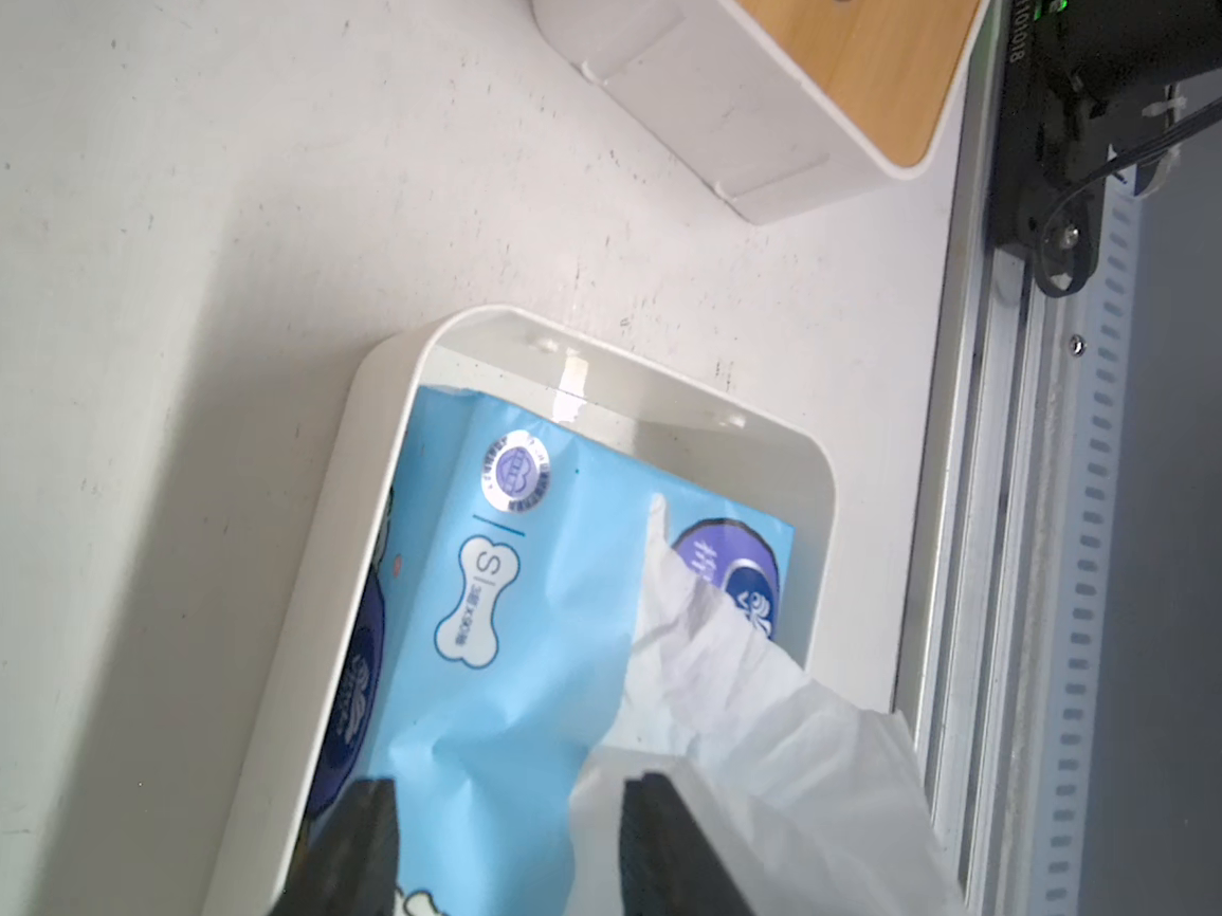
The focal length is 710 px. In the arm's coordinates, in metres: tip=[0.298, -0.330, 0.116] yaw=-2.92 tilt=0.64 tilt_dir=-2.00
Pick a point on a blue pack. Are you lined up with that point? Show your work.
Blue pack: at (500, 617)
Spot straight below the gripper: (423, 698)
Error right in the image ≈ 0.016 m
Error up in the image ≈ 0.013 m
Image right, in the arm's axes = (cos(yaw), sin(yaw)) = (cos(-2.92), sin(-2.92)) = (-0.976, -0.220)
Image up, in the arm's axes = (-sin(yaw), cos(yaw)) = (0.220, -0.976)
Move = error right * image right + error up * image up = 0.016 * (-0.976, -0.220) + 0.013 * (0.220, -0.976) = (-0.013, -0.016) m
Goal = tip + move = (0.298, -0.330) + (-0.013, -0.016) = (0.285, -0.346) m
Length of the move = sqrt((-0.013)^2 + (-0.016)^2) = 0.021 m
Lined up (within 0.02 m)? 0.021 >= 0.02, so no
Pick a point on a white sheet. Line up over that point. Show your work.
White sheet: at (744, 713)
Spot straight below the gripper: (423, 698)
Error right in the image ≈ 0.070 m
Error up in the image ≈ -0.012 m
Image right, in the arm's axes = (cos(yaw), sin(yaw)) = (cos(-2.92), sin(-2.92)) = (-0.976, -0.220)
Image up, in the arm's axes = (-sin(yaw), cos(yaw)) = (0.220, -0.976)
Move = error right * image right + error up * image up = 0.070 * (-0.976, -0.220) + (-0.012) * (0.220, -0.976) = (-0.071, -0.004) m
Goal = tip + move = (0.298, -0.330) + (-0.071, -0.004) = (0.227, -0.334) m
Length of the move = sqrt((-0.071)^2 + (-0.004)^2) = 0.071 m
Already lined up (within 0.02 m)? 0.071 >= 0.02, so no
